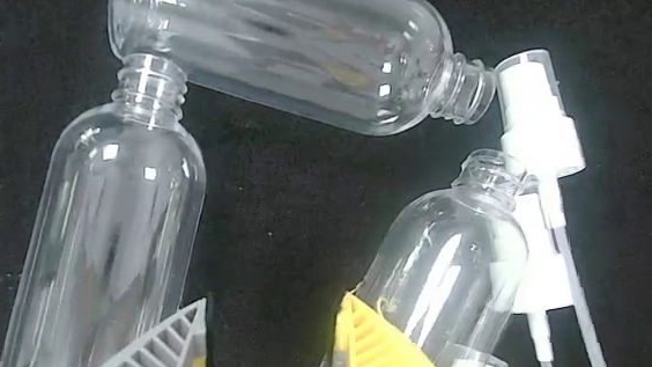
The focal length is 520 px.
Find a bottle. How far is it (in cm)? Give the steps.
Location: (124, 192)
Endpoints: (30, 247), (182, 286)
Size in pixels = √((182 - 30)² + (286 - 247)²) = 157 px
Actual size ≈ 4.2 cm
Depth = focal length × actual size / size in pixels = 520 × 4.2 / 157 = 13.9 cm
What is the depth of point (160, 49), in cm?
14.1
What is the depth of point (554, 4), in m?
0.191
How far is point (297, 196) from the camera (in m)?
0.176
